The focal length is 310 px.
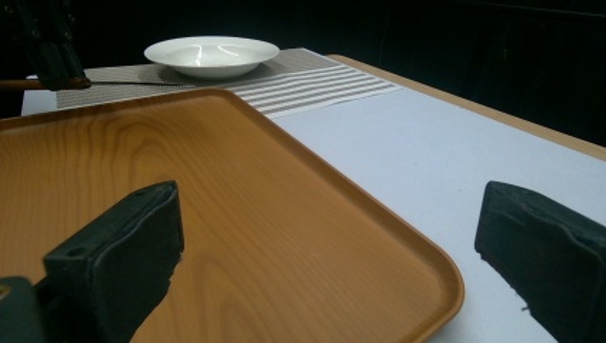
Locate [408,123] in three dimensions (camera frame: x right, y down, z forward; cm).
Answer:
(13.3, -6.0, 39.1)

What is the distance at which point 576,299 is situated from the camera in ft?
0.20

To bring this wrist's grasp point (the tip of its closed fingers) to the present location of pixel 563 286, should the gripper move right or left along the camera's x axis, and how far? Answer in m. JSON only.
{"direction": "right", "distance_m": 0.045}

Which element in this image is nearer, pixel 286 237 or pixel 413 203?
pixel 286 237

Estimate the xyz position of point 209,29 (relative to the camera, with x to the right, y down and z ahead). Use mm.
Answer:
(-218, -332, 724)

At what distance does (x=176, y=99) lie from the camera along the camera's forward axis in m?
0.39

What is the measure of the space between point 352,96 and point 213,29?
1.484ft

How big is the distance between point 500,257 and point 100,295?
3.54 inches

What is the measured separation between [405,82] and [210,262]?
0.47 metres

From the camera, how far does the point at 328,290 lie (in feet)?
0.58

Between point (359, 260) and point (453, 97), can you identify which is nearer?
point (359, 260)

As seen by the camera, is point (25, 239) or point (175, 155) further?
point (175, 155)

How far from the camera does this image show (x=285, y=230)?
0.708 ft

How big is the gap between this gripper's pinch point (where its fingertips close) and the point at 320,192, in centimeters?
14.3

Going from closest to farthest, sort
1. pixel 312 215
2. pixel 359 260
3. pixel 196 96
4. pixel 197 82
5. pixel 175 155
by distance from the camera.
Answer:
pixel 359 260, pixel 312 215, pixel 175 155, pixel 196 96, pixel 197 82

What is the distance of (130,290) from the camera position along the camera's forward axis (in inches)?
2.40

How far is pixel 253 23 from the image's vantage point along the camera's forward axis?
0.79 m

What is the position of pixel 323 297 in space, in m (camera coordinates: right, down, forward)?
(0.012, 0.071, 0.173)

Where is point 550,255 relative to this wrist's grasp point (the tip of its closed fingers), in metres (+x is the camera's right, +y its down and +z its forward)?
(0.045, 0.012, -0.046)

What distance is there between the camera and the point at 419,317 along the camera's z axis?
0.544 ft

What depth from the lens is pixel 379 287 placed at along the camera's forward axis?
0.591ft

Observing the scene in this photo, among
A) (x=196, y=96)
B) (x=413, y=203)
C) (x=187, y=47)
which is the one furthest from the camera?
(x=187, y=47)

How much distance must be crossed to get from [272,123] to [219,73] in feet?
0.60

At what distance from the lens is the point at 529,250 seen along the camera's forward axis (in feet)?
0.23

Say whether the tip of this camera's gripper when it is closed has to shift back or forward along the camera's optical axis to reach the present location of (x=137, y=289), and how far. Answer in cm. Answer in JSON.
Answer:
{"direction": "back", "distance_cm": 4.9}

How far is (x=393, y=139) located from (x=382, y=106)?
0.10 meters

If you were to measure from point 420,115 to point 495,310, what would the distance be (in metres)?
0.29
